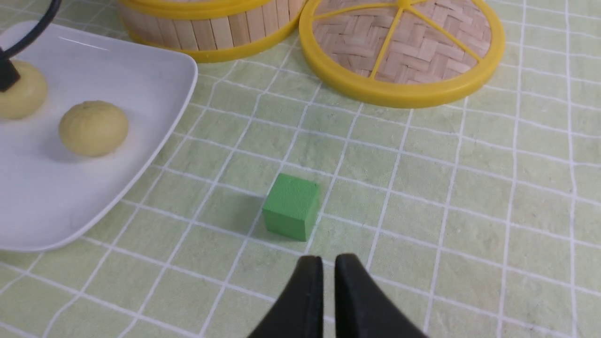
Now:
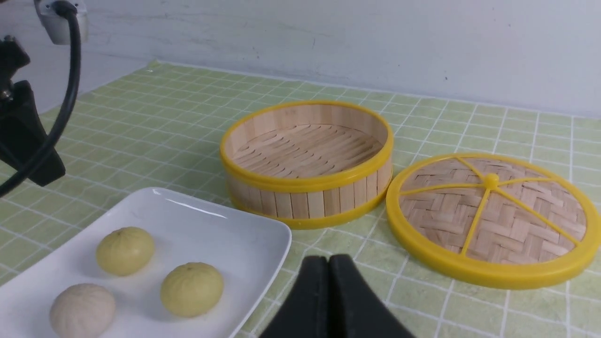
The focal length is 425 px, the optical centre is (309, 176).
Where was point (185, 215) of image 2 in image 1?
[76, 52]
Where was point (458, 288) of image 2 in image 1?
[366, 110]
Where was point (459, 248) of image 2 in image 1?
[369, 71]
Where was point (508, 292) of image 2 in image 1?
[411, 110]
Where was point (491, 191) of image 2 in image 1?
[403, 11]
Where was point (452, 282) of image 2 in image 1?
[361, 105]
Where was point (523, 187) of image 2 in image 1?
[435, 5]
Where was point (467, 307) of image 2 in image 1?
[373, 126]
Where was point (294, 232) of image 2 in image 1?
[201, 65]
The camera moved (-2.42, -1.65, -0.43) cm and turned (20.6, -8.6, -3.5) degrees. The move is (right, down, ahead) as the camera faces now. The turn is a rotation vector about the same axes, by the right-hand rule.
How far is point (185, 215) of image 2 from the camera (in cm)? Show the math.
In image 1: (76, 52)
Lens distortion: small
With the camera's turn undone = (76, 52) rotated by (-20.6, 8.6, 3.5) degrees = (164, 201)
Shift in x = 164 - 185 = -21 px
Pixels from centre = 164 - 309 = -145 px
Depth = (focal length * move right - pixels from centre * move ahead) / shift = (425 * (-2.42) - (-145) * (-0.43)) / (-21) = (-1028.5 - 62.35) / (-21) = -1090.85 / (-21) = 51.9 cm
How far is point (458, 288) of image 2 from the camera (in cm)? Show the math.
In image 1: (366, 110)
Lens distortion: small
With the camera's turn undone = (366, 110) rotated by (-20.6, 8.6, 3.5) degrees = (434, 271)
Shift in x = 434 - 458 = -24 px
Pixels from centre = 434 - 309 = 125 px
Depth = (focal length * move right - pixels from centre * move ahead) / shift = (425 * (-2.42) - 125 * (-0.43)) / (-24) = (-1028.5 - (-53.75)) / (-24) = -974.75 / (-24) = 40.6 cm
